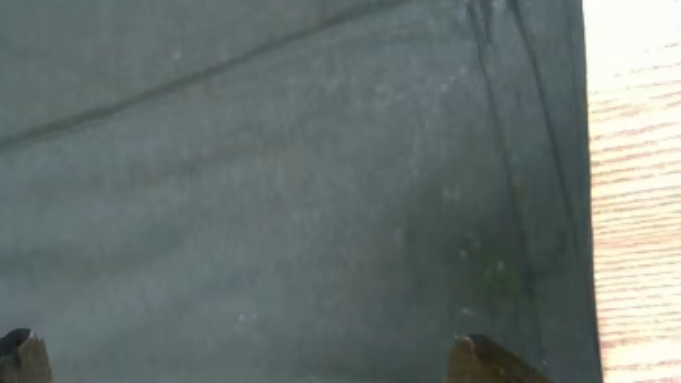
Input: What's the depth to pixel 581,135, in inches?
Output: ~9.5 inches
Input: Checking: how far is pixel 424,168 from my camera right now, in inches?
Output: ~10.0 inches
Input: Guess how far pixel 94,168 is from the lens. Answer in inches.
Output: ~11.2 inches
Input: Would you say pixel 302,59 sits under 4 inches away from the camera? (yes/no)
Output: no
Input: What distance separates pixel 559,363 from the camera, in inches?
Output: ~10.2 inches
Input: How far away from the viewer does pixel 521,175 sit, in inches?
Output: ~9.7 inches
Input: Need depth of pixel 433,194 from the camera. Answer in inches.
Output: ~10.0 inches
